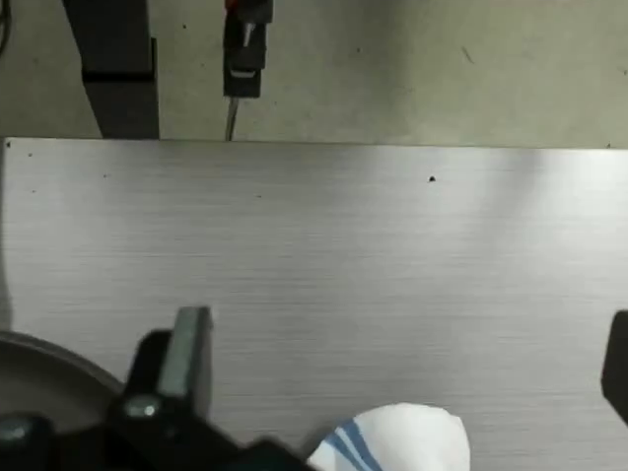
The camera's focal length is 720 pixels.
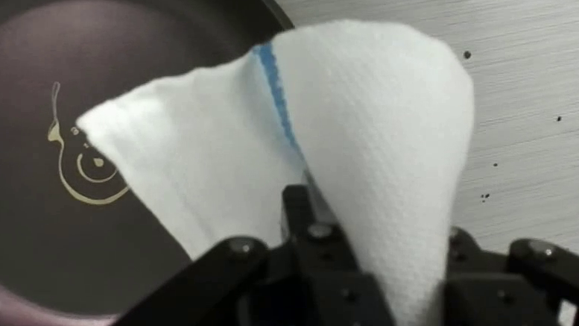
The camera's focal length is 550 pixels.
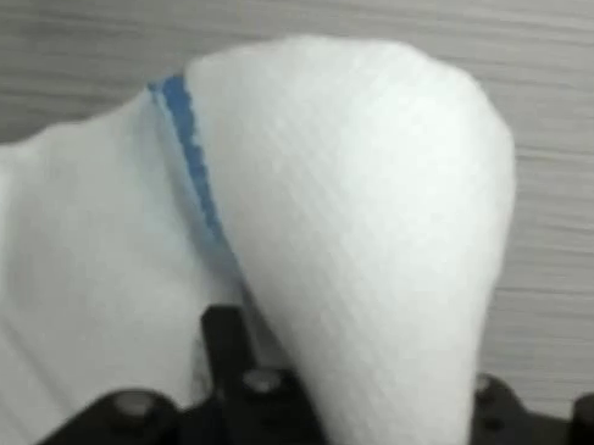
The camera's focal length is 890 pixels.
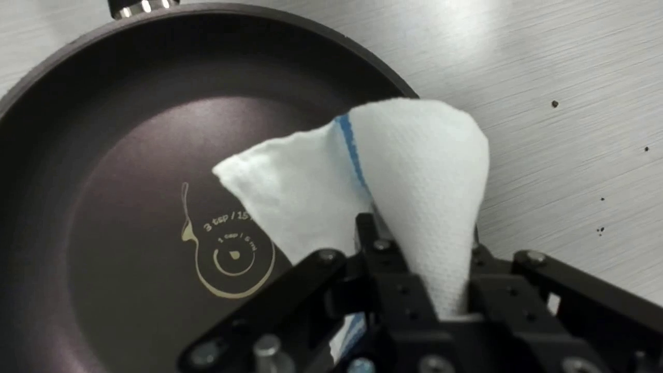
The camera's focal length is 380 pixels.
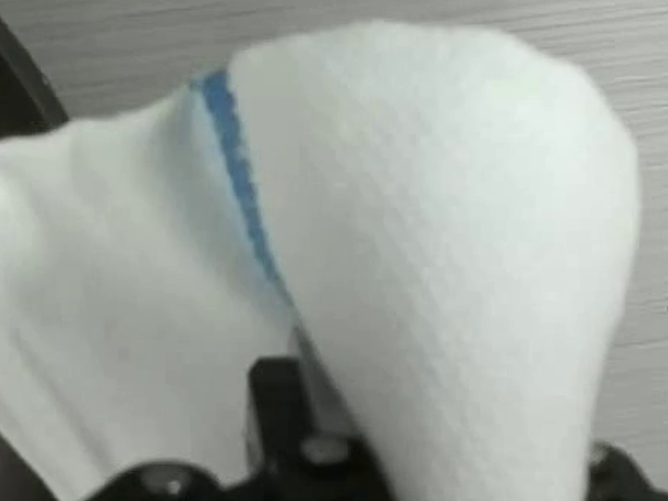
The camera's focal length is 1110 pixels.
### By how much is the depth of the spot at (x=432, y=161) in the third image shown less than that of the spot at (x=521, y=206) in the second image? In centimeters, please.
31.1cm

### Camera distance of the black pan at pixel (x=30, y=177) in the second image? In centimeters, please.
approximately 38.0cm

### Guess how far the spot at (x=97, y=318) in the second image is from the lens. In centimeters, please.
approximately 39.5cm

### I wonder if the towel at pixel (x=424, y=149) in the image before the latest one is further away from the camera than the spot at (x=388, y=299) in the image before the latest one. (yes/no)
yes

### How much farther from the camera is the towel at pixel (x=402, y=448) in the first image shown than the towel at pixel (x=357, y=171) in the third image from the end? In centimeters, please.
32.6cm

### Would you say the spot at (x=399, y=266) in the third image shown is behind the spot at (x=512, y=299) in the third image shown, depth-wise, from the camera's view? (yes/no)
no

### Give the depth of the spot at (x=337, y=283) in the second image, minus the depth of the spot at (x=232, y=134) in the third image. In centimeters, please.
-4.2cm

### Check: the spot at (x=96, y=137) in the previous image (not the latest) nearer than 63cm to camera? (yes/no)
yes

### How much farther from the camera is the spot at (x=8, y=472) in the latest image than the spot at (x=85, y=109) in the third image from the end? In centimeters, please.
18.4cm

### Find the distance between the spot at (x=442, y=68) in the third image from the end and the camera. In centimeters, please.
approximately 14.9cm

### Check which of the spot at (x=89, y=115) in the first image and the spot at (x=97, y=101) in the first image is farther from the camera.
the spot at (x=89, y=115) in the first image

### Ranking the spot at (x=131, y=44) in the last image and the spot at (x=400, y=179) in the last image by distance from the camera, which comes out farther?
the spot at (x=131, y=44) in the last image

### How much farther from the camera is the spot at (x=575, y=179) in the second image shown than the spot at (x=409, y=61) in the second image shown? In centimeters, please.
approximately 31.8cm

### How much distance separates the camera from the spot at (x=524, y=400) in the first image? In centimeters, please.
approximately 51.6cm

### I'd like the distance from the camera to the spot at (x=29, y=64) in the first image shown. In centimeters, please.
approximately 139.2cm

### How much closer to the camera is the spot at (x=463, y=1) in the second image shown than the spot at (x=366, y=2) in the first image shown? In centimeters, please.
104.8cm

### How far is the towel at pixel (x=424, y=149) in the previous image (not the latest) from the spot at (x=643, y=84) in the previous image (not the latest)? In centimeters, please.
approximately 32.3cm

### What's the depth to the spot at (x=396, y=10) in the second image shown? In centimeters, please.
approximately 41.7cm

